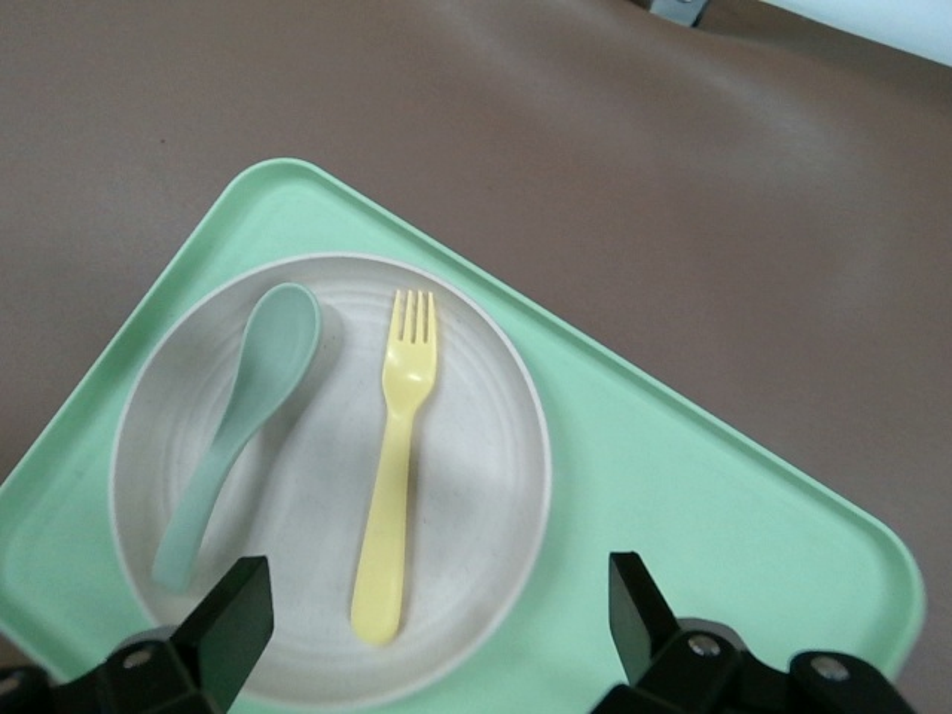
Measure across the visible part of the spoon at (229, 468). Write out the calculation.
Physical size ≈ 14.2 cm
Endpoints: (181, 591), (301, 286)
Size in pixels = sqrt((301 - 181)^2 + (591 - 286)^2) = 328 px
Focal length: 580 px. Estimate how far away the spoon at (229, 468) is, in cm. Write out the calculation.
Distance from the camera = focal length * physical size / size in pixels = 580 * 14.2 / 328 = 25.1 cm
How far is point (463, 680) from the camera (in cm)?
25.1
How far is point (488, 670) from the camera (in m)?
0.251
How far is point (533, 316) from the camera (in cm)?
27.3
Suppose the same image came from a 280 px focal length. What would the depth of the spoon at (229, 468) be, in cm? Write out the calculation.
Distance from the camera = focal length * physical size / size in pixels = 280 * 14.2 / 328 = 12.1 cm
